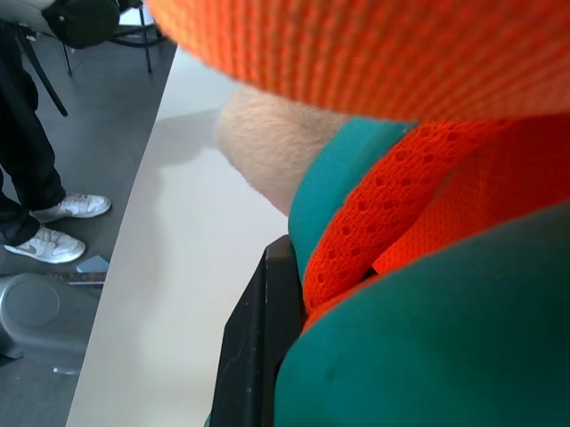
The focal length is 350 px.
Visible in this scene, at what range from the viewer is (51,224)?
108.5cm

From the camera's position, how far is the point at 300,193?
0.248 ft

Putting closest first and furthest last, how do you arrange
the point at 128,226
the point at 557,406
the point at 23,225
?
the point at 557,406 < the point at 128,226 < the point at 23,225

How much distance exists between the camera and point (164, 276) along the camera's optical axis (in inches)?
11.79

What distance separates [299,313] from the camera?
0.212 feet

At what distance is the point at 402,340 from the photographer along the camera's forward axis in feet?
0.20

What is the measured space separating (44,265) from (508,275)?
1207mm

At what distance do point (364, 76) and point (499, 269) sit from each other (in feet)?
0.14

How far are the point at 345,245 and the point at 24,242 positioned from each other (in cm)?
118.2

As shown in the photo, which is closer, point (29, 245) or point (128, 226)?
point (128, 226)

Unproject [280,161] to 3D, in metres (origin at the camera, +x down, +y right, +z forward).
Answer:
(-0.014, 0.000, 0.092)

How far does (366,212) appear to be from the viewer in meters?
0.06

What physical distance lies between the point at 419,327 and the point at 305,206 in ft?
0.10

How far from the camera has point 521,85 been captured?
0.05m

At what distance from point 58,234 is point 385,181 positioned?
1.18 metres

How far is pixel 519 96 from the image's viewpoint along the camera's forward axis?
55mm

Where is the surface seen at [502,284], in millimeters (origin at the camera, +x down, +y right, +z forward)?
(12, 39, 61)

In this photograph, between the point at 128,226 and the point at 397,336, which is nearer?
the point at 397,336

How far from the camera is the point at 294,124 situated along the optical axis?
0.301 feet

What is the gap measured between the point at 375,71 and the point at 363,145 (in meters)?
0.01

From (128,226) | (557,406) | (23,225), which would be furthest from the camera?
(23,225)

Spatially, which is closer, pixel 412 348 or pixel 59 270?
pixel 412 348

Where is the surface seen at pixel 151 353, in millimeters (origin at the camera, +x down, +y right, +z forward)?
(105, -96, 260)
